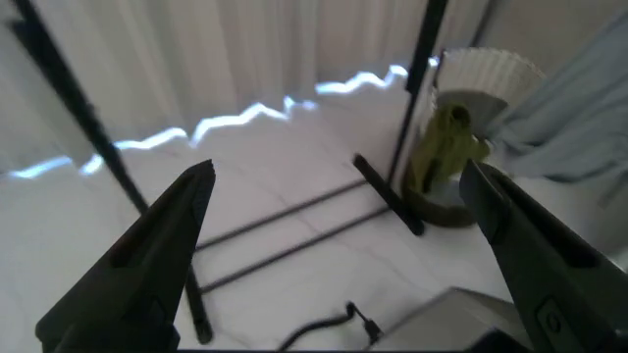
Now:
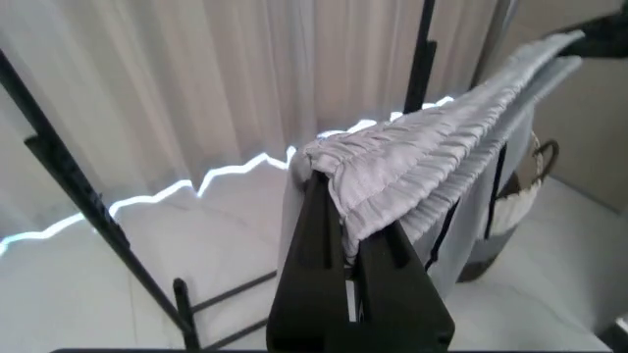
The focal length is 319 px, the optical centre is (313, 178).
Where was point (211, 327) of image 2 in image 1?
[207, 269]
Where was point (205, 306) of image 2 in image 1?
[202, 249]
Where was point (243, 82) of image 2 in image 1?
[242, 23]
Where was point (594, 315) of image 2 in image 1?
hidden
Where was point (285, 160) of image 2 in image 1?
[282, 110]
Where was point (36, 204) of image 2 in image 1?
[18, 143]
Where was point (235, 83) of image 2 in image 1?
[233, 23]
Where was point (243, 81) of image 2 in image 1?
[243, 22]
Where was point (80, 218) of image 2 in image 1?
[66, 160]
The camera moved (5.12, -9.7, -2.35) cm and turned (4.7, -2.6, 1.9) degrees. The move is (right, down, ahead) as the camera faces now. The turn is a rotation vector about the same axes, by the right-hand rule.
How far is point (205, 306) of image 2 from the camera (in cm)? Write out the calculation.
Match in image 1: (202, 249)
Lens distortion: small
With the camera's turn undone = (202, 249) rotated by (-4.7, 2.6, -1.9) degrees = (219, 279)
Disparity in y = 279 - 306 = -27 px
Pixels from centre = 279 - 178 = 101 px
Depth = (focal length * move down - pixels from centre * move ahead) / disparity = (319 * (-9.7) - 101 * (-2.35)) / (-27) = (-3094.3 - (-237.35)) / (-27) = -2856.95 / (-27) = 105.8 cm
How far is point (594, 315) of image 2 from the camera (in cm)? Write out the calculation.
Match in image 1: hidden, so can't triangulate
Depth by eye ≈ 99.2 cm
